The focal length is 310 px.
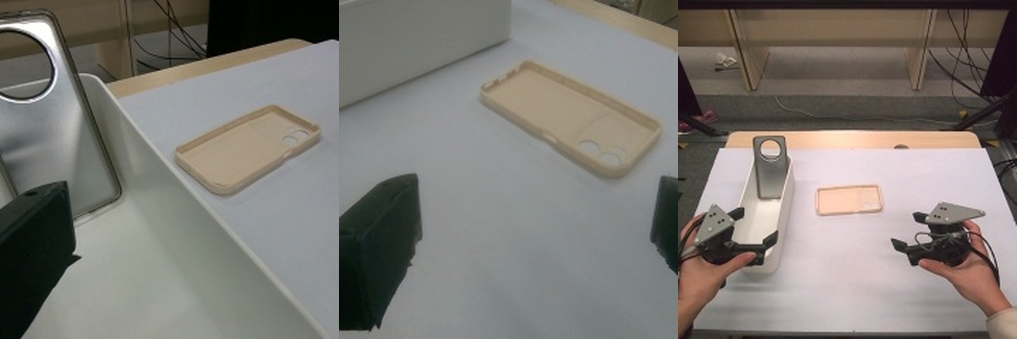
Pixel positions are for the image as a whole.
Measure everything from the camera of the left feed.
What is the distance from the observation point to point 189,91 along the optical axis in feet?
1.477

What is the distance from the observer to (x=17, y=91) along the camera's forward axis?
251mm

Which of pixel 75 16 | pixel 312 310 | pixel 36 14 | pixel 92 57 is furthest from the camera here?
pixel 92 57

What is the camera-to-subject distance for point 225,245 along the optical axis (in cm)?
14.3

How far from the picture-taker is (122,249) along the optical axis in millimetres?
242

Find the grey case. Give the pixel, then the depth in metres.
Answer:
[38,120], 0.251 metres

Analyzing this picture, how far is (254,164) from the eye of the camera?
1.037 ft

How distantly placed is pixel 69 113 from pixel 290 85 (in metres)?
0.342

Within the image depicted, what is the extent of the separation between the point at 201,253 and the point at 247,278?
0.043m

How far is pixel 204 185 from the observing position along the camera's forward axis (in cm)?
29.4

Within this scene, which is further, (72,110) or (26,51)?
(26,51)

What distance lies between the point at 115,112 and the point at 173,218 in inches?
3.83

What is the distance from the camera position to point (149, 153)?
19.4 cm

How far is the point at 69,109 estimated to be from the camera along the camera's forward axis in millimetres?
262

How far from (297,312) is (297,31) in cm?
143.3

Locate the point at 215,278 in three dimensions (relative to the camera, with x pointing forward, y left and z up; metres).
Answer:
(0.169, -0.026, -0.061)

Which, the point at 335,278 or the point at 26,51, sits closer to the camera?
the point at 335,278

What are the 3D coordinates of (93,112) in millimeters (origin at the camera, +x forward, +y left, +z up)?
(281, 67, 51)
